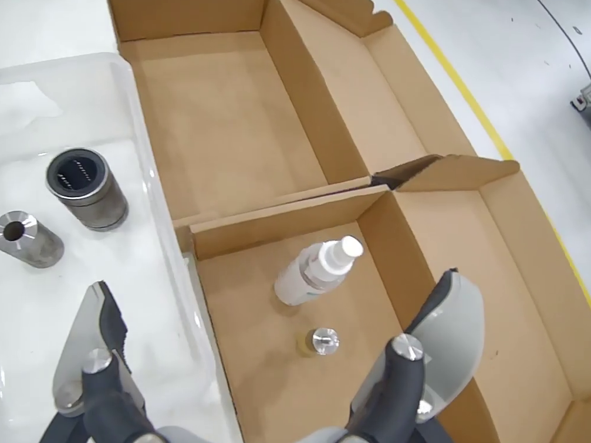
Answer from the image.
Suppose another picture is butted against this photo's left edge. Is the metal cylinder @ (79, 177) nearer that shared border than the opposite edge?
yes
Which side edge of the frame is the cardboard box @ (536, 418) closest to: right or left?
right
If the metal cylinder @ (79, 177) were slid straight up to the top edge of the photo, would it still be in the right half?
no
